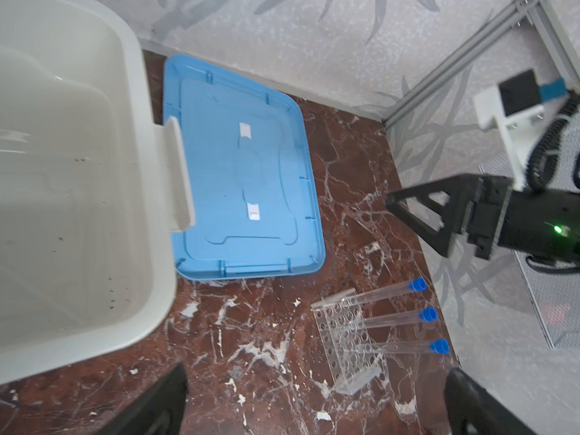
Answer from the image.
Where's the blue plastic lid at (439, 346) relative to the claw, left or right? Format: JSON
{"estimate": "right"}
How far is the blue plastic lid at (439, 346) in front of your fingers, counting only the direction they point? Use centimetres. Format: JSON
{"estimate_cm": 18}
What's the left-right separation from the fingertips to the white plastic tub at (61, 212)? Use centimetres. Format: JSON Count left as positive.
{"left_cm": 26}
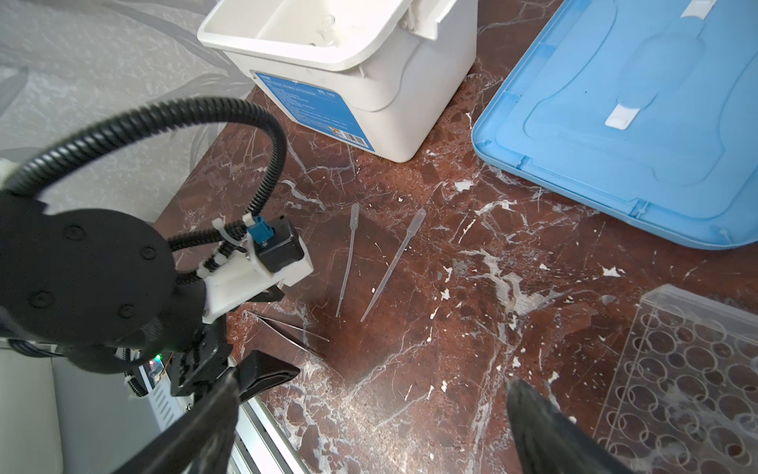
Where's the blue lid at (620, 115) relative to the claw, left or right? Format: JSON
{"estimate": "right"}
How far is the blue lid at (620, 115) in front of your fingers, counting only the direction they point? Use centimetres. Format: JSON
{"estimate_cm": 23}
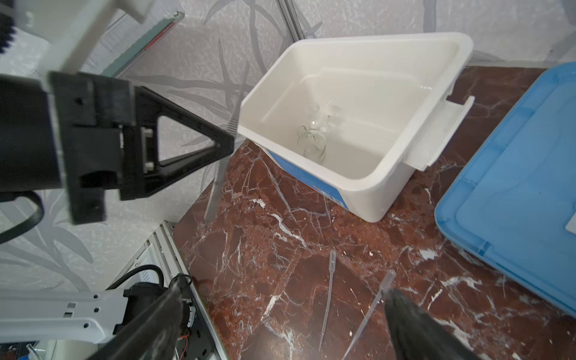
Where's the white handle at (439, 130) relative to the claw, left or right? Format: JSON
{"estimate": "right"}
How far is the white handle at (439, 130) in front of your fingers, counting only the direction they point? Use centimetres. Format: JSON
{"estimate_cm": 17}
